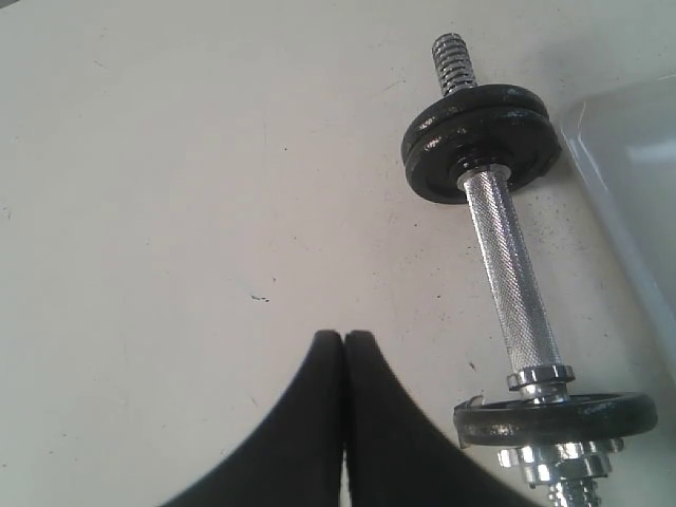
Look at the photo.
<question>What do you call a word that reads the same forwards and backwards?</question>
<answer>A palindrome</answer>
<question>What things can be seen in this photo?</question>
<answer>There is a dumbbell, part of a pale plastic container, and a dark gripper over a whitish surface.</answer>
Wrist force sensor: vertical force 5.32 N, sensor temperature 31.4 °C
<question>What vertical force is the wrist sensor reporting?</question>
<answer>The wrist sensor reports a vertical force of 5.32 N.</answer>
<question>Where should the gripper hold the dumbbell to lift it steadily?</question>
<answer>Around the middle of the handle</answer>
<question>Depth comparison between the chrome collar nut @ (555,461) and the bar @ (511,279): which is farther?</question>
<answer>The bar</answer>
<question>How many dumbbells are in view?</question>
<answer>Just one</answer>
